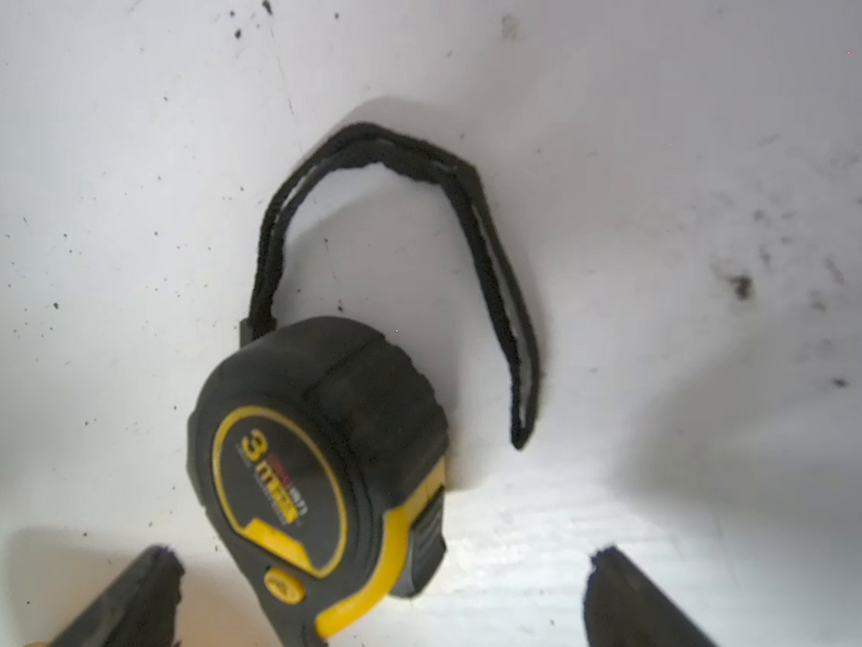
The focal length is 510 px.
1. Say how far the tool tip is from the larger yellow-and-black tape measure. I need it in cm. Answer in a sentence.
The larger yellow-and-black tape measure lies roughly 2.8cm from the fingertips.
